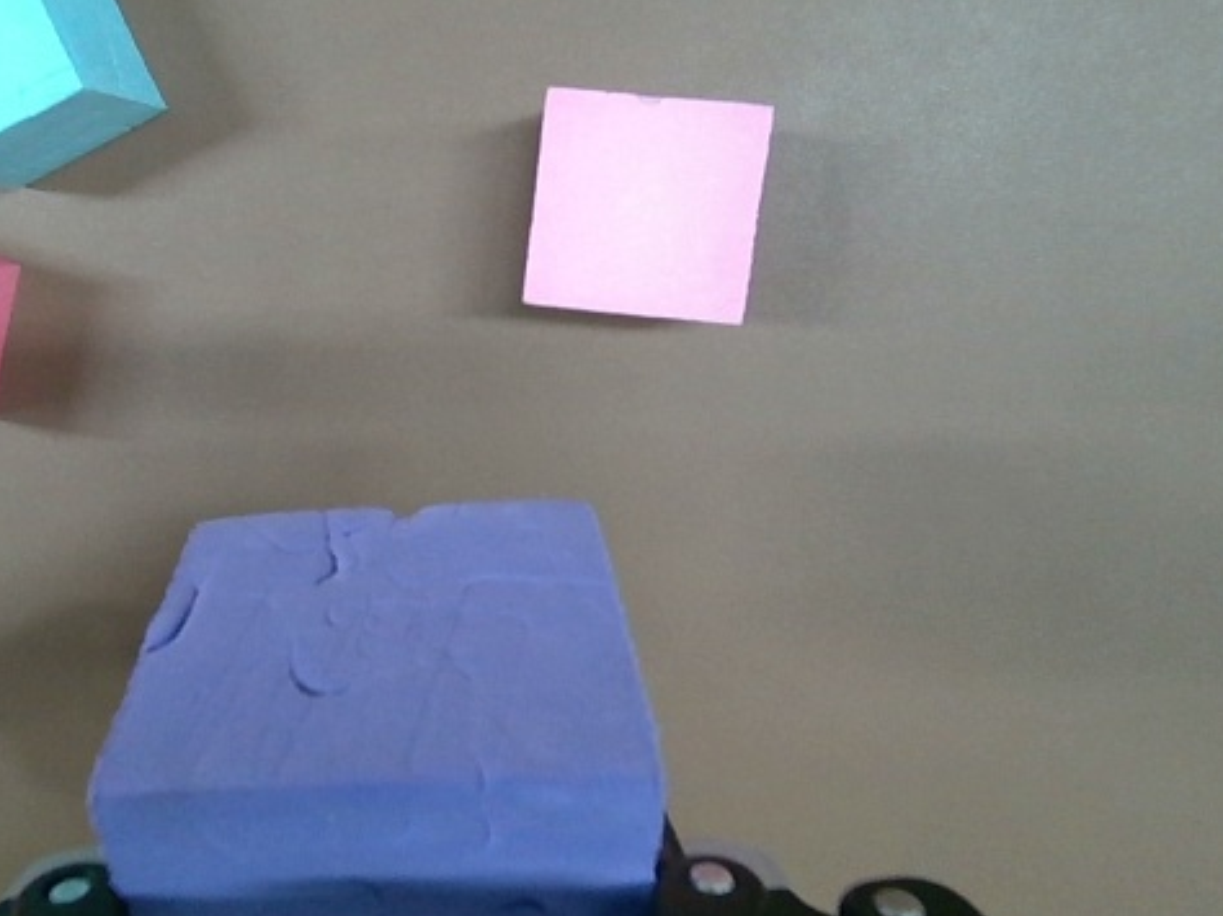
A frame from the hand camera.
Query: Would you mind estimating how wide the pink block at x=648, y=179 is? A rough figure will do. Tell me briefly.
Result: 61mm or so.
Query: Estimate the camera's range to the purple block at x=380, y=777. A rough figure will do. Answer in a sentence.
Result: That's 103mm.
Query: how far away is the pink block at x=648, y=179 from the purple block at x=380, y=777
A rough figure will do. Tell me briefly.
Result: Estimated: 208mm.
